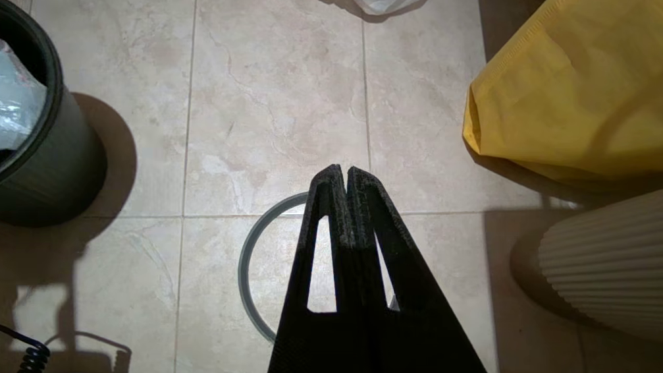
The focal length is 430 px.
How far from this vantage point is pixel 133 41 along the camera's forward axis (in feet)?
2.41

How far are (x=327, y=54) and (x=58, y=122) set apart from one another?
0.44 m

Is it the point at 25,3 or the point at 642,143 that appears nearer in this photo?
the point at 642,143

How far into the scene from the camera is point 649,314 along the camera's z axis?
1.455ft

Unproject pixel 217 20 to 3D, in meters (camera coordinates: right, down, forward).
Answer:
(-0.205, -0.297, 0.753)

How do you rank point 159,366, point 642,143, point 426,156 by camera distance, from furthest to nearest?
point 426,156 > point 159,366 > point 642,143

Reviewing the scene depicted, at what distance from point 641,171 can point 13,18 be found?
0.80 meters

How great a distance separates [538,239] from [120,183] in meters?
0.66

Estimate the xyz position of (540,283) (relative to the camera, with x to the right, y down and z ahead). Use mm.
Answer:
(294, 138, 600)

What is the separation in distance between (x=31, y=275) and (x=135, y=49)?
1.366ft

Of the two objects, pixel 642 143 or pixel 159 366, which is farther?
pixel 159 366

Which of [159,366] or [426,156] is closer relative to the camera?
[159,366]

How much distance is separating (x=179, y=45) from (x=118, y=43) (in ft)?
0.36

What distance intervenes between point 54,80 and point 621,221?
652 millimetres

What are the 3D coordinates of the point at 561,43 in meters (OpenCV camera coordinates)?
(0.269, -0.167, 0.505)

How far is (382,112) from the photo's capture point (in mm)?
726

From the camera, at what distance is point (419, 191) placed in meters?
0.69

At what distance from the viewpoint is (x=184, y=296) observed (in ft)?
2.10

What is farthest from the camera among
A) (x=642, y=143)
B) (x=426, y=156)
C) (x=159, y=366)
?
(x=426, y=156)

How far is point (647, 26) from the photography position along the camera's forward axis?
0.41 m

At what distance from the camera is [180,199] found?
0.68 metres

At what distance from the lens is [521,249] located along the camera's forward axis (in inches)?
25.41

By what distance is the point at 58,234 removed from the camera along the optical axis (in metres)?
0.65
